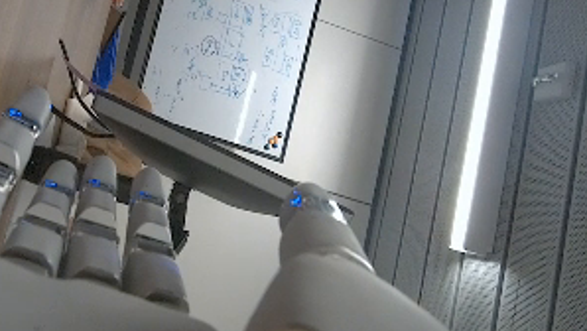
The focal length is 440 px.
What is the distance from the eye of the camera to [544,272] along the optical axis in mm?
1722

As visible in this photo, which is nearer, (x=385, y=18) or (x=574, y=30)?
(x=574, y=30)

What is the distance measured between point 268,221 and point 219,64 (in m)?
0.823

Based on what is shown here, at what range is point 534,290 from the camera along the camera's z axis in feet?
5.688

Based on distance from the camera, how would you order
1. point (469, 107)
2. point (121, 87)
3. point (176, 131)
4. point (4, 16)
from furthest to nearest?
point (469, 107) → point (121, 87) → point (176, 131) → point (4, 16)

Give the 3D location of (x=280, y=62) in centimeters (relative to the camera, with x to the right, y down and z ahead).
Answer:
(-8.7, -48.2, 225.6)

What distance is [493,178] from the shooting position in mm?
1953

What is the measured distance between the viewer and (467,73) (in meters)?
2.311

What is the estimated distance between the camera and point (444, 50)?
2514 millimetres

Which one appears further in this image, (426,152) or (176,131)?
(426,152)

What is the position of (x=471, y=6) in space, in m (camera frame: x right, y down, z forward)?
(0.812, -0.710, 2.421)

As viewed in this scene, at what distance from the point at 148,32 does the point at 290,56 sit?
0.720m

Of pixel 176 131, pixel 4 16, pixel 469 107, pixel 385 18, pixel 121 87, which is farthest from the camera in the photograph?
pixel 385 18

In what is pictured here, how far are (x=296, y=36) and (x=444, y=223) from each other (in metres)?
1.067

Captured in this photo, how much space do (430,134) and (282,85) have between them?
0.767 metres

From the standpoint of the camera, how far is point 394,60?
2.800 metres

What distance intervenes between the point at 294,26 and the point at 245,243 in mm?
1066

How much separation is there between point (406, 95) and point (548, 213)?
1.085 meters

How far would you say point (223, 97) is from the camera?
2.135m

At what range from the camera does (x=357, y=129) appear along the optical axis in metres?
2.687

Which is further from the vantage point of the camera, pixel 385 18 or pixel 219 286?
pixel 385 18

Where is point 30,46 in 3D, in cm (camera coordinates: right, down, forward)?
(-23.9, -10.2, 35.4)

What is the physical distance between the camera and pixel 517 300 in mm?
1776
